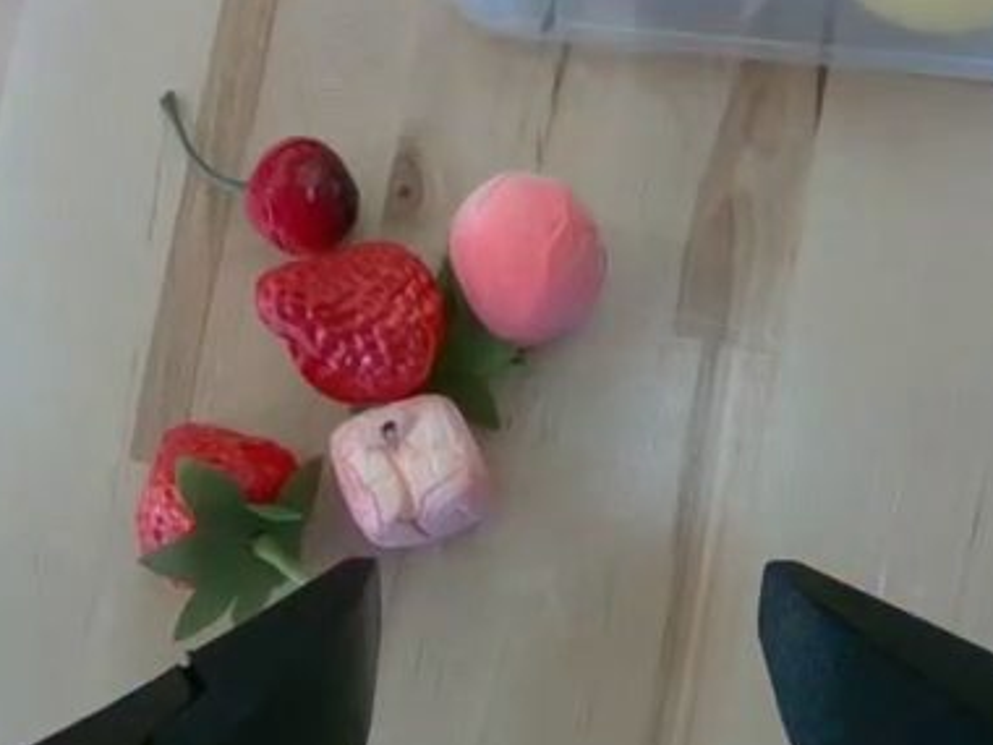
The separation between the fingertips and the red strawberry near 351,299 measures 7 cm.
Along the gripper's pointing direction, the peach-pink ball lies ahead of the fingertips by 6 cm.
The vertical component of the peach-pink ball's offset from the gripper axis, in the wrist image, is 4 cm up.
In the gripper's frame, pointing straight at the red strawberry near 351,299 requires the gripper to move up.
